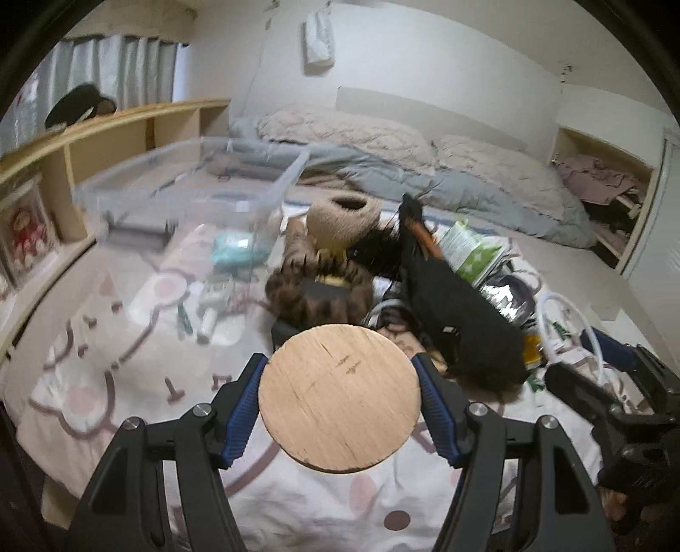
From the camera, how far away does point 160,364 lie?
0.851 feet

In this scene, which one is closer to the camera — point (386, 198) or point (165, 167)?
point (165, 167)

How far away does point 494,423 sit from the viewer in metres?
0.07

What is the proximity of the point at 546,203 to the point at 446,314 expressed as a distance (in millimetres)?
1048

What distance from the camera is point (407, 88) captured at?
3.235 ft

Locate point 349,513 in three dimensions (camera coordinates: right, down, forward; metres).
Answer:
(0.011, 0.200, 0.172)

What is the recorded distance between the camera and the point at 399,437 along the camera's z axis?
0.275 feet

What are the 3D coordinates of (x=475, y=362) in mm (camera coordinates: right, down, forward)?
(174, 90, 288)

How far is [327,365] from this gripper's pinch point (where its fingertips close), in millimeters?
26

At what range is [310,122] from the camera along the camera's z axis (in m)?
0.83

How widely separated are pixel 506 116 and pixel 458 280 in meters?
1.43

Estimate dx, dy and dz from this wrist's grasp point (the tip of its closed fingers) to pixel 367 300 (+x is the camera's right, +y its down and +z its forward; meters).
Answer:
(0.036, -0.024, 0.176)

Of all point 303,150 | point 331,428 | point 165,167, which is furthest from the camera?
point 303,150

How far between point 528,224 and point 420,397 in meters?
1.13

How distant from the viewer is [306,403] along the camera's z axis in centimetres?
9.3

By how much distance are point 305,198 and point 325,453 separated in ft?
2.57

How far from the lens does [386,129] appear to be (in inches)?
33.77

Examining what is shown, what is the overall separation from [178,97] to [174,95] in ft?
0.12

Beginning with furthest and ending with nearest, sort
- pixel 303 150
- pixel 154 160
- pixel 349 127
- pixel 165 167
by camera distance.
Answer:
1. pixel 349 127
2. pixel 303 150
3. pixel 165 167
4. pixel 154 160

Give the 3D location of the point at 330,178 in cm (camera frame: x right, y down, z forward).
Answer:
(-2.5, -40.3, 87.0)

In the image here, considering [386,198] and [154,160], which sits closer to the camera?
[154,160]

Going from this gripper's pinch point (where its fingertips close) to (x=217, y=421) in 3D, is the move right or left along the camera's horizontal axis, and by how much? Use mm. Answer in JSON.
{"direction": "left", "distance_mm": 39}

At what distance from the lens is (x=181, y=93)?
915 millimetres

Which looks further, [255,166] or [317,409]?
[255,166]

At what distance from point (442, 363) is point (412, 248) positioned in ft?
0.59

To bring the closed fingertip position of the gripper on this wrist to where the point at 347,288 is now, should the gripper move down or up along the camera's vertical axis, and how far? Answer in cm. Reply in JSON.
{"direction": "up", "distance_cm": 3.9}

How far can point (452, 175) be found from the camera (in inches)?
33.86
